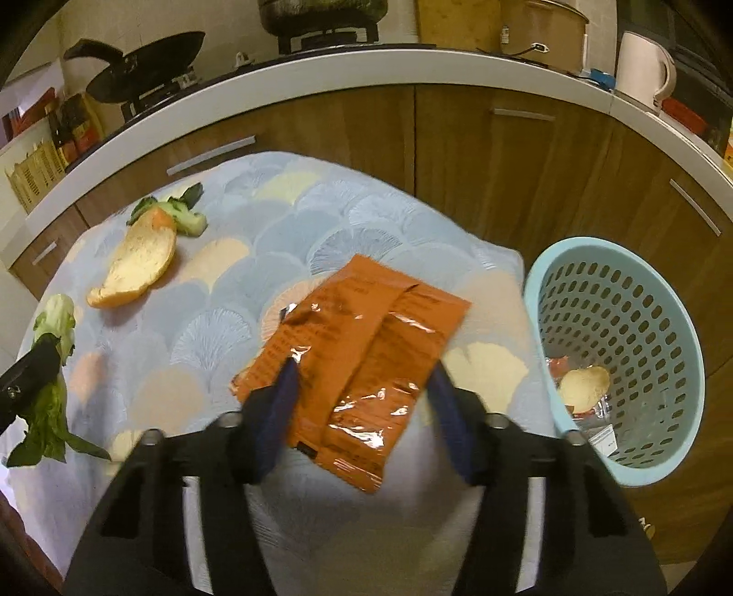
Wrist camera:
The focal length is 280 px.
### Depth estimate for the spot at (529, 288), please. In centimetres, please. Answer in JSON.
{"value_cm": 21.6}

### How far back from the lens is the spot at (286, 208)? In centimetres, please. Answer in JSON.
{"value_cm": 20.7}

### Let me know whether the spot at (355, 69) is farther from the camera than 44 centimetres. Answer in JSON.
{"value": false}

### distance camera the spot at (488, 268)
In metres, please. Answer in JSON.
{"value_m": 0.156}

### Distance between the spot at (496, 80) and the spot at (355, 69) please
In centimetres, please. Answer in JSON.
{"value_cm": 21.2}

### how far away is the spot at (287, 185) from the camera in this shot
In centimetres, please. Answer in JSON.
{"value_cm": 22.6}

